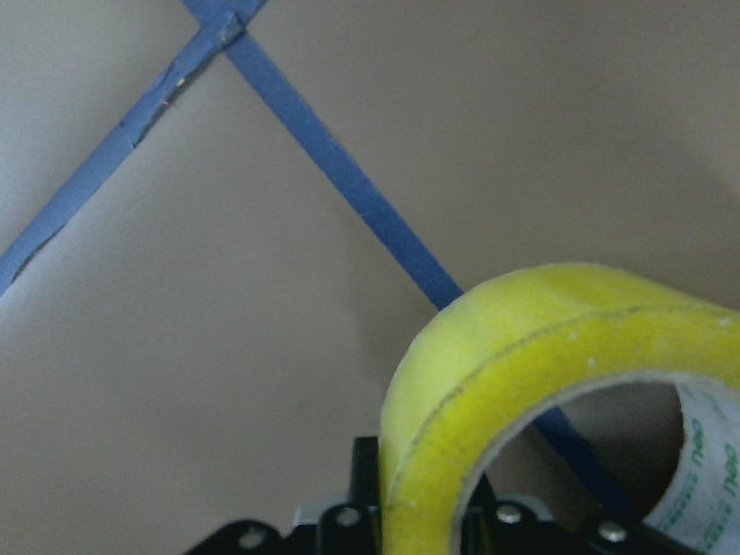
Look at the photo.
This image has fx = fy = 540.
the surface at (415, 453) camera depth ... 0.116 meters
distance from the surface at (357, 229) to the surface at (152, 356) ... 0.090 meters
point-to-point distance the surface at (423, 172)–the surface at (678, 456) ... 0.119 meters
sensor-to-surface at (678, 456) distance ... 0.168 meters
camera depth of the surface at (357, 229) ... 0.173 meters
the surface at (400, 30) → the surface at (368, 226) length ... 0.059 meters
